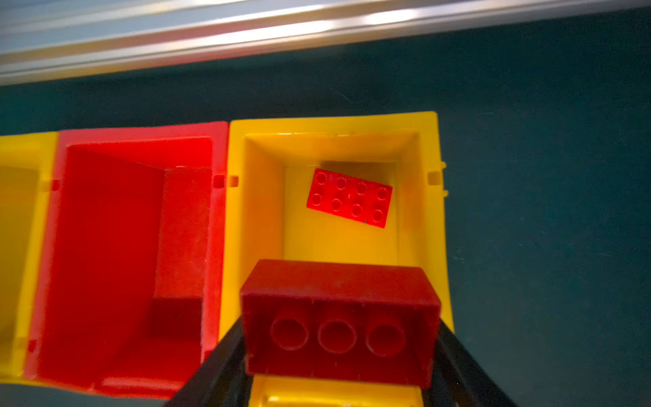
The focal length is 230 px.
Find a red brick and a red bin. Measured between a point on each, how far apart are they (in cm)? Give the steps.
Red brick: at (338, 292), depth ≈ 6.6 cm
Red bin: at (105, 247), depth ≈ 16.1 cm
Difference in the image plane ≈ 16.0 cm
Depth difference = 16.1 − 6.6 = 9.5 cm
Total distance = √(difference in the image plane² + depth difference²) = √(16.0² + 9.5²) = 18.6 cm
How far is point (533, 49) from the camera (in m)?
0.196
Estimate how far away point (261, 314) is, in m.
0.068
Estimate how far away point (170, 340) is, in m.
0.193
